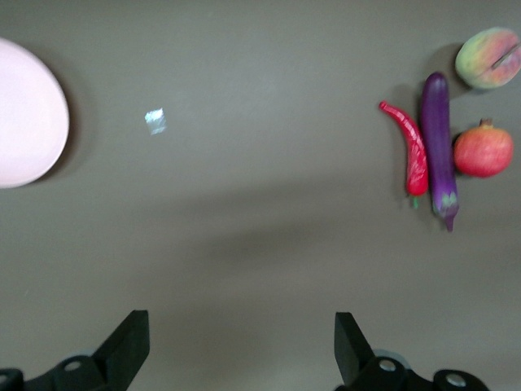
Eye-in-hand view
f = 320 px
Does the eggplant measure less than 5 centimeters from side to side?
Yes
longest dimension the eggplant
23.7 centimeters
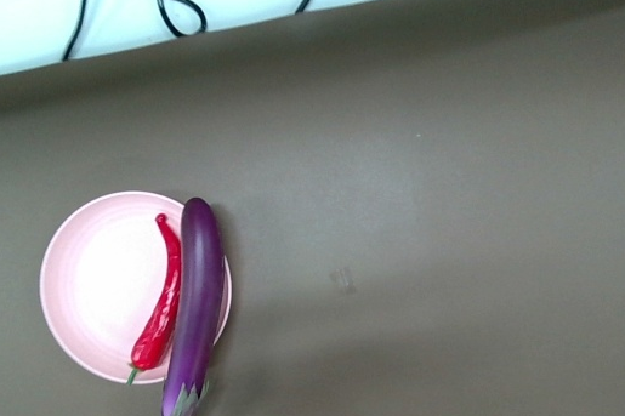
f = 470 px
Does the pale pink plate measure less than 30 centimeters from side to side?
Yes
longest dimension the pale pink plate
18.2 centimeters
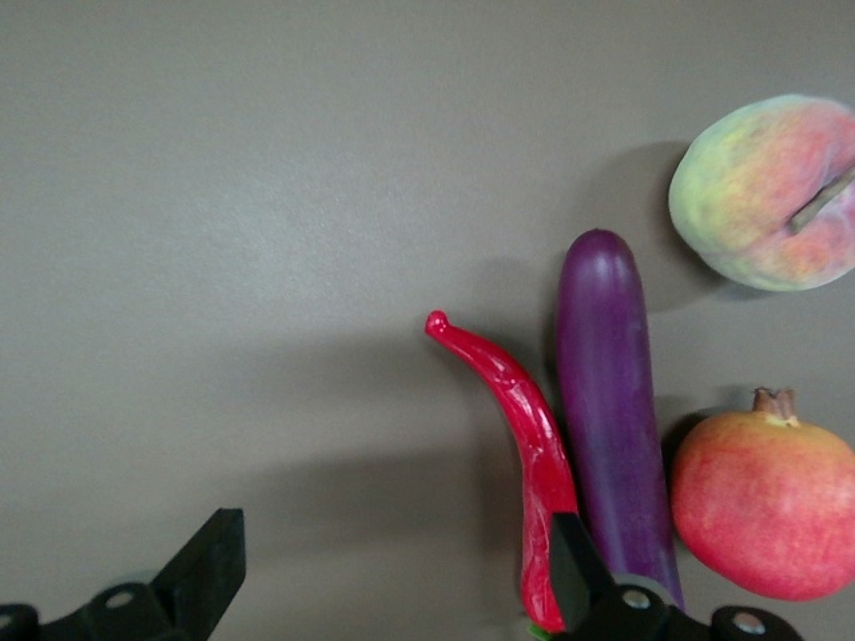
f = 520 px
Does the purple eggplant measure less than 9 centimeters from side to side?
Yes
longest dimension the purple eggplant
15.7 centimeters
